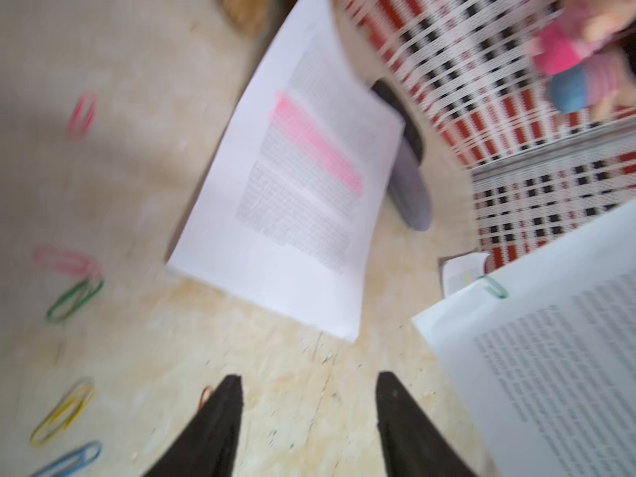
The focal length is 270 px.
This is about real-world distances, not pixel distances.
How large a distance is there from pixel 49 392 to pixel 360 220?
30.4 cm

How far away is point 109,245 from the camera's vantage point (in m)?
0.15

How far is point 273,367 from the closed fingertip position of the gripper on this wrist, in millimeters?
141

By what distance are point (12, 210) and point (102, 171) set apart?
0.147 ft

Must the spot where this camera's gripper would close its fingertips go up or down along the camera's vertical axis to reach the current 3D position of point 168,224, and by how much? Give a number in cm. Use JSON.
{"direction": "up", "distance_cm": 5.9}

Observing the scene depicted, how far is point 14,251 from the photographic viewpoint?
0.13m

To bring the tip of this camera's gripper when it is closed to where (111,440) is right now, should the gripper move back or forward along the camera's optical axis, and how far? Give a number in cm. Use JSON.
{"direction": "forward", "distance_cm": 4.6}

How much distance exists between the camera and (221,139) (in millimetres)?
221

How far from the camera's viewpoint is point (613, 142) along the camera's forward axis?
0.68 m

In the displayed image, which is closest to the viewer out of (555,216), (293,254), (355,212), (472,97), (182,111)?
(182,111)

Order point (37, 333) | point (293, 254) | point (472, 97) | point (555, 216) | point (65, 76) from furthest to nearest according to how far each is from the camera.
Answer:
point (555, 216) → point (472, 97) → point (293, 254) → point (65, 76) → point (37, 333)

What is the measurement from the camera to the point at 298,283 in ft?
0.84

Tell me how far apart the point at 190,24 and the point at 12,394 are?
25.7 cm

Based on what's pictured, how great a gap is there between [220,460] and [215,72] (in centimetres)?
25.4

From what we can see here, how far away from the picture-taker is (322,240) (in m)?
0.29

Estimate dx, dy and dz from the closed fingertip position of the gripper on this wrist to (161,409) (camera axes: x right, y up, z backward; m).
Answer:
(-0.092, -0.048, -0.065)

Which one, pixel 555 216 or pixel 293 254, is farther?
pixel 555 216

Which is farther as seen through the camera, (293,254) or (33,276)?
(293,254)

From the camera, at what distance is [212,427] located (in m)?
0.07

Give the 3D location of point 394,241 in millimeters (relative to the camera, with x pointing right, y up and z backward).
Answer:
(114, -4, -410)

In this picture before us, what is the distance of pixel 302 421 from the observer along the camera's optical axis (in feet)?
0.77

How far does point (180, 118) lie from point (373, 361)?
0.31m

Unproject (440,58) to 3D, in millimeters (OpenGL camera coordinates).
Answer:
(249, 346, -557)

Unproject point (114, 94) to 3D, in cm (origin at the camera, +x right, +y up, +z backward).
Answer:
(-13.4, 8.9, -16.9)

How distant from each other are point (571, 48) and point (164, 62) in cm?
53.6

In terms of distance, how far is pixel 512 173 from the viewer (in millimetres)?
824
